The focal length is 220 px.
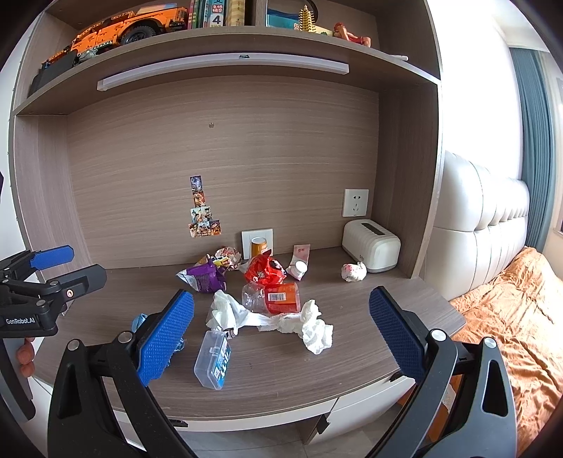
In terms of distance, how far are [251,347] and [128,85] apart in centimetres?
59.2

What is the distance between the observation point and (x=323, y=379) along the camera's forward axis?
267mm

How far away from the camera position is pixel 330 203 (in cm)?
60.1

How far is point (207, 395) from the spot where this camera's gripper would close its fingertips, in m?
0.25

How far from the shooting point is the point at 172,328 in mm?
84

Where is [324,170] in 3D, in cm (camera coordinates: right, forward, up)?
(11.7, 55.9, 16.5)

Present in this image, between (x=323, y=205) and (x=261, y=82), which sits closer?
(x=261, y=82)

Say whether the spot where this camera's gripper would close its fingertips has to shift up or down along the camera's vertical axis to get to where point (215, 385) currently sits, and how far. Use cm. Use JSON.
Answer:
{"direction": "down", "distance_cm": 17.7}

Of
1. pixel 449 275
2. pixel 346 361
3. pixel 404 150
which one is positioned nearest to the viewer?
pixel 346 361

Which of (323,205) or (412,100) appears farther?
(323,205)

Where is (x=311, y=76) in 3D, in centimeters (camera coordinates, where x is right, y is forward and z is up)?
(7.6, 43.1, 38.1)

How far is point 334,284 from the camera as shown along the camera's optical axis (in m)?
0.49

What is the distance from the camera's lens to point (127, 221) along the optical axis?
48.1 cm

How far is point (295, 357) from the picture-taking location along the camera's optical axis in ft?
1.02

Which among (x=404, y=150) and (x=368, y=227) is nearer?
(x=404, y=150)

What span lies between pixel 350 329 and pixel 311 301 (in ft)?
0.36

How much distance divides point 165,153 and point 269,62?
0.32 meters

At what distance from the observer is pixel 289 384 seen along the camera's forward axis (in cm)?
26.2

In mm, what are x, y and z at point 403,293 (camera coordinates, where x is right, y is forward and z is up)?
(293, 443, -146)

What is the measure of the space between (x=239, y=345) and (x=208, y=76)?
568 mm

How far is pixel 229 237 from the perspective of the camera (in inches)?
22.52

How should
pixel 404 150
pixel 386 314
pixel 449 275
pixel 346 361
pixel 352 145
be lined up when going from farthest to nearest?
pixel 449 275
pixel 352 145
pixel 404 150
pixel 346 361
pixel 386 314

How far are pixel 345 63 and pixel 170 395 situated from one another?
647 millimetres

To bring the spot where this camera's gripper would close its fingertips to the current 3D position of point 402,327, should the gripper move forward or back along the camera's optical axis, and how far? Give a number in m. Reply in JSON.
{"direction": "back", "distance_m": 0.054}

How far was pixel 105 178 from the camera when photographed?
420 millimetres

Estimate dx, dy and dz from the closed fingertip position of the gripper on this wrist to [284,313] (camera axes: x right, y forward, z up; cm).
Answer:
(0.6, 25.2, -11.3)

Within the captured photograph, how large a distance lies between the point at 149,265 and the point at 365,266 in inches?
23.70
